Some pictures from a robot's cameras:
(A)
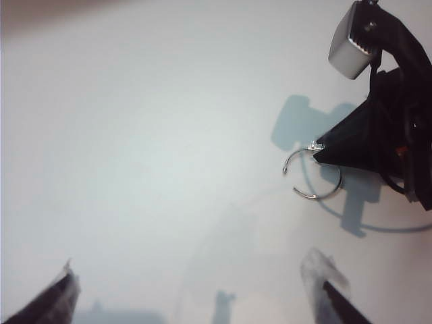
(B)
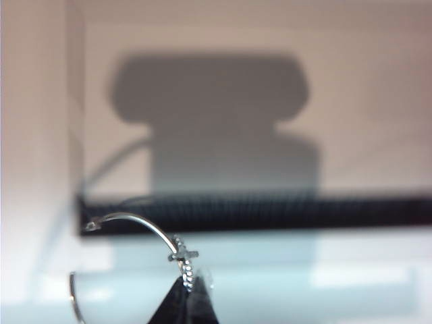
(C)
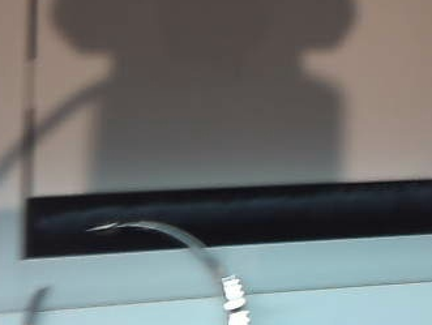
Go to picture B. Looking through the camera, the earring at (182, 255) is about 135 millimeters away.
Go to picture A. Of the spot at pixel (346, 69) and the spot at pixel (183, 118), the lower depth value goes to the spot at pixel (346, 69).
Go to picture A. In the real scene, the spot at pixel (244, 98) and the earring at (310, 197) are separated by 134 millimeters, point to point.
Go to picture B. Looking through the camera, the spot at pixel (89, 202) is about 135 millimeters away.
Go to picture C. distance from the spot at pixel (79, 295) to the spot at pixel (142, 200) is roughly 30 millimeters
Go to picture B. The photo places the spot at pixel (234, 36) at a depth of 145 millimeters.
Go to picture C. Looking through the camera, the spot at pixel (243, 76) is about 177 millimeters away.
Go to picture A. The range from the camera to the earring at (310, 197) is 282 millimeters.
